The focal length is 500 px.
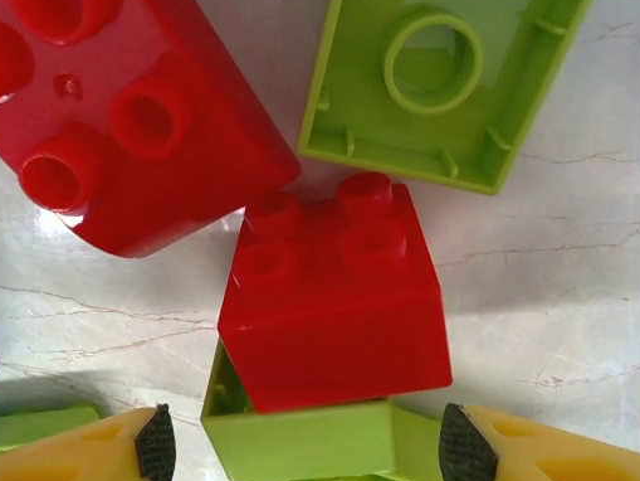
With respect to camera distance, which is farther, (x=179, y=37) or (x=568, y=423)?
(x=568, y=423)

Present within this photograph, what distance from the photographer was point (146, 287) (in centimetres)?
10.4

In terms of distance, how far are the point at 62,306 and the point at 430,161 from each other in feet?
0.277

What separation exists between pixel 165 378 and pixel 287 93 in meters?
0.077

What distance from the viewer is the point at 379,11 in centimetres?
6.8

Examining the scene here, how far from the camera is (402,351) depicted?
0.072m

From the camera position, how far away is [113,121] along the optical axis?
62mm

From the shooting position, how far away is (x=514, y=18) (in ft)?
0.221

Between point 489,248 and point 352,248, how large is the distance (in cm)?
4.0

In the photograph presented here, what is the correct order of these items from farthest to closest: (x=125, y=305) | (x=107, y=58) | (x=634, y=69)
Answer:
(x=125, y=305) > (x=634, y=69) > (x=107, y=58)

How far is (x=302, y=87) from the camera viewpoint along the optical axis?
0.081 m

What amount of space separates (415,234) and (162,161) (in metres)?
0.039

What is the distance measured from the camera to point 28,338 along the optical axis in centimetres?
11.2

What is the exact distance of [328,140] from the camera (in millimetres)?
74

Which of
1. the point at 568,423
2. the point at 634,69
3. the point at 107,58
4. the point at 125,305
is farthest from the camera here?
the point at 568,423

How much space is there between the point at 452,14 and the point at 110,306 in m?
0.088

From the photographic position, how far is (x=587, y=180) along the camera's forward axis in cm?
9.2

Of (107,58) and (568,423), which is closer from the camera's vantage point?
(107,58)

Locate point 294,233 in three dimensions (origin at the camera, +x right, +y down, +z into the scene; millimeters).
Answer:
(-4, -1, 79)

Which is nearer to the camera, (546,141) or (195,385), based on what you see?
(546,141)

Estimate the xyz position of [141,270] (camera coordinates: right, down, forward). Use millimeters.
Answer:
(-37, 6, 102)

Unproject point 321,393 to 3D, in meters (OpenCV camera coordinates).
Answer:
(0.000, 0.023, 0.075)

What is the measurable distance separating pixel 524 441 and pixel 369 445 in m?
0.025
